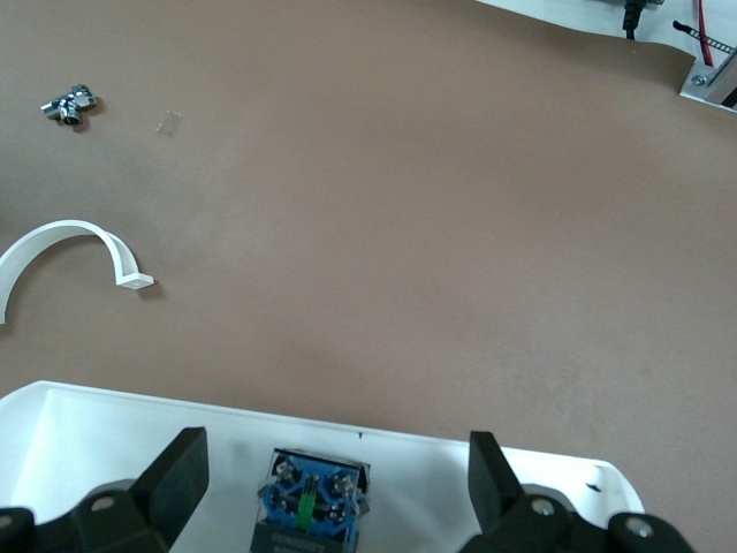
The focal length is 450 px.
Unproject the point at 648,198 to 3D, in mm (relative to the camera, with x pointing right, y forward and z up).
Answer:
(256, 408, 73)

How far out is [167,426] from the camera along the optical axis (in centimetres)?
18.8

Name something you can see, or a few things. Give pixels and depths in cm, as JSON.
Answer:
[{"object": "button", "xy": [310, 505], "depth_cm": 15.7}]

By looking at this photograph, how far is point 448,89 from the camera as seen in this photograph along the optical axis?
473 mm

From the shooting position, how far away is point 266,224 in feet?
1.510

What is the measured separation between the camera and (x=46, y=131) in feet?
1.779

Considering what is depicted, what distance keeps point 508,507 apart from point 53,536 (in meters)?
0.108

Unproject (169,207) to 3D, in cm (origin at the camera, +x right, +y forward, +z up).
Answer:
(-22.0, 48.4, 7.7)

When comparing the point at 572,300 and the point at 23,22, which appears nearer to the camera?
the point at 572,300

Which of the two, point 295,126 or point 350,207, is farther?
point 295,126

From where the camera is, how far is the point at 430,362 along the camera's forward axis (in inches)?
15.59

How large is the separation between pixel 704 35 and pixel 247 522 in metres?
0.575

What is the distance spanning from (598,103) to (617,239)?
5.74 inches

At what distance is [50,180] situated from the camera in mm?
521

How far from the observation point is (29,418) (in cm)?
19.7

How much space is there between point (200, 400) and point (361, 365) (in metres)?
0.156

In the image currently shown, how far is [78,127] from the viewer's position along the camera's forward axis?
1.760 feet

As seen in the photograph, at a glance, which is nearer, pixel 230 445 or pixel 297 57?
pixel 230 445
